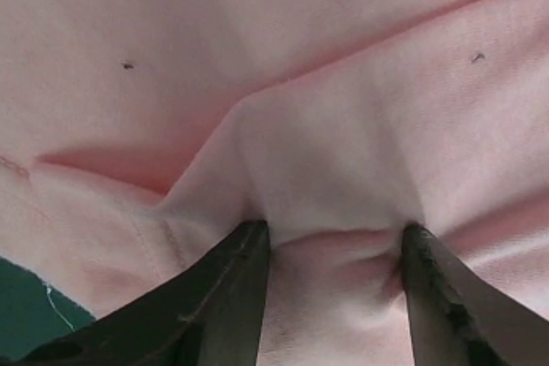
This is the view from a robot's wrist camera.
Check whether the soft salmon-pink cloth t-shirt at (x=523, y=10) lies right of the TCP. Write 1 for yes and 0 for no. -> 1
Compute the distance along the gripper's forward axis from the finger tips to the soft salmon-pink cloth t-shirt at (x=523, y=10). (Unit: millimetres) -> About 13 mm.
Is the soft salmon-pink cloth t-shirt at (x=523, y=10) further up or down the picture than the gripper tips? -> Up.
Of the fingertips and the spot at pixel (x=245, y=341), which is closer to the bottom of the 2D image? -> The spot at pixel (x=245, y=341).
